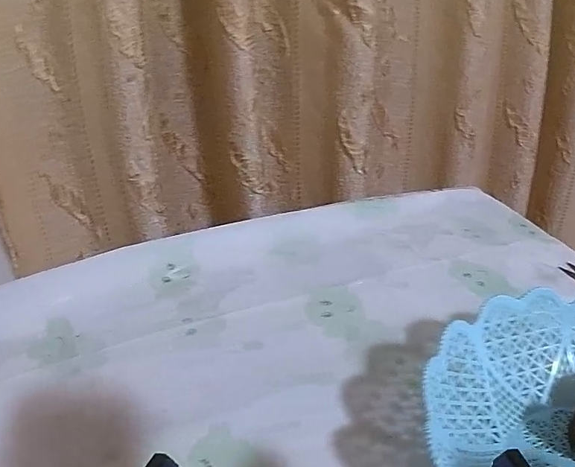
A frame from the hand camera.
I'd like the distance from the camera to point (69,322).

14.0 inches, roughly.

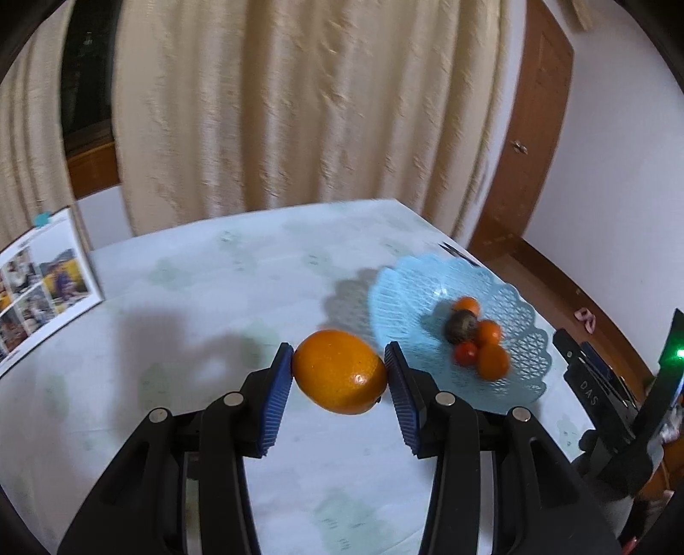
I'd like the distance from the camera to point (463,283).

12.6 inches, roughly.

